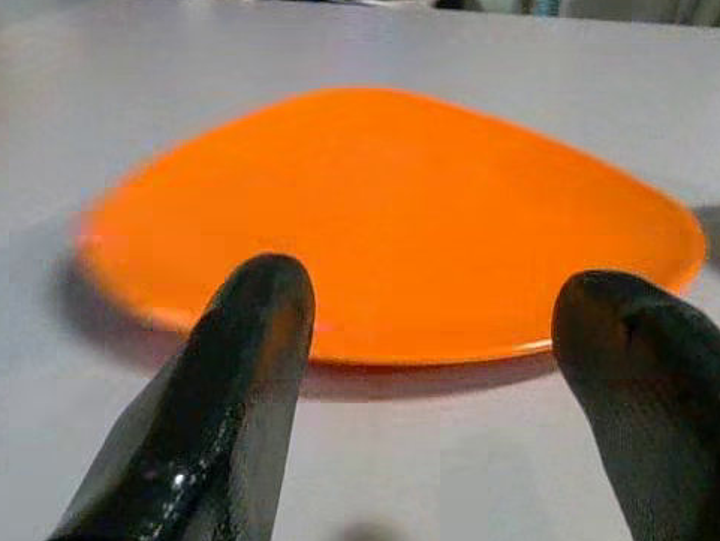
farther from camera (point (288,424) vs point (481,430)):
point (481,430)
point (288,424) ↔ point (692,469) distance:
5.2 centimetres
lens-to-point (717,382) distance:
6.4 centimetres
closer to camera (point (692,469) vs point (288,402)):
point (692,469)
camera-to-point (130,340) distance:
17.6 centimetres
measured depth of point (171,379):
6.7 centimetres
